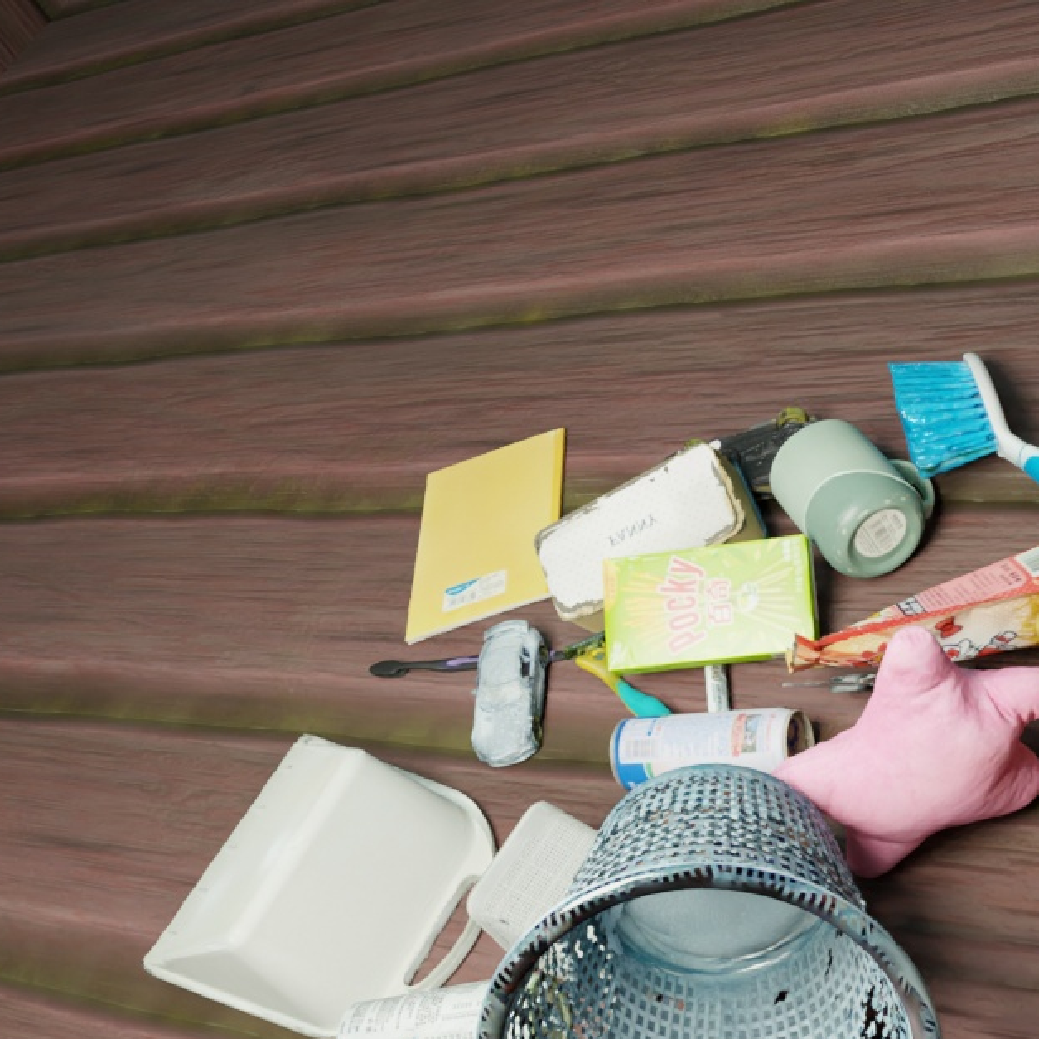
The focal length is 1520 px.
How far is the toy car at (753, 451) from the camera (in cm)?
122.7
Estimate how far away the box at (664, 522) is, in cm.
117.7
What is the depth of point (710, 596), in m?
1.09
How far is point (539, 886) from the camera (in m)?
0.94
